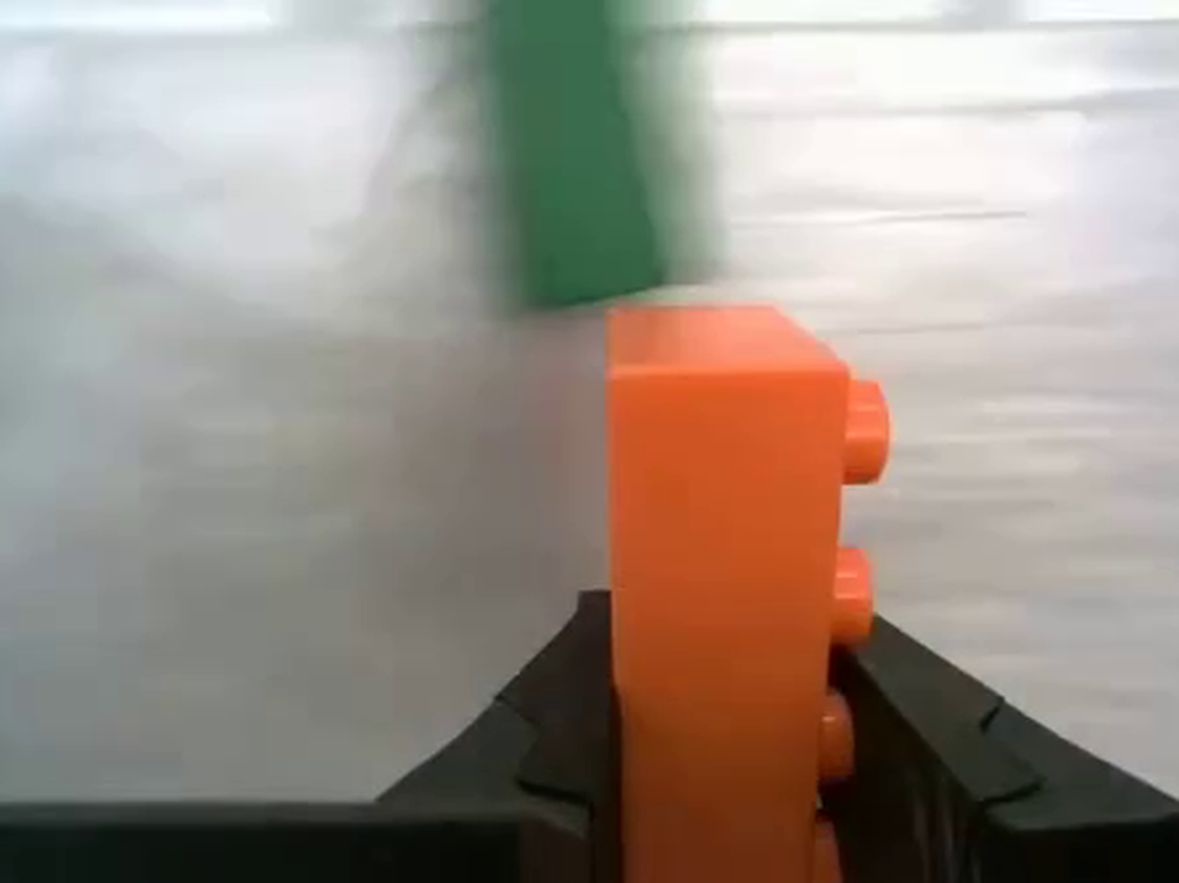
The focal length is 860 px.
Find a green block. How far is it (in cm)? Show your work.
Location: (571, 133)
Opposite edges: (499, 157), (650, 136)
Apparent size = sqrt((650 - 499)^2 + (157 - 136)^2) = 152 px
Actual size: about 2.3 cm
Depth = focal length * actual size / apparent size = 860 * 2.3 / 152 = 13.0 cm
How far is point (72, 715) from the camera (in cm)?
13.1
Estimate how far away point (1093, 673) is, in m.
0.164
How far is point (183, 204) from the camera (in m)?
0.117
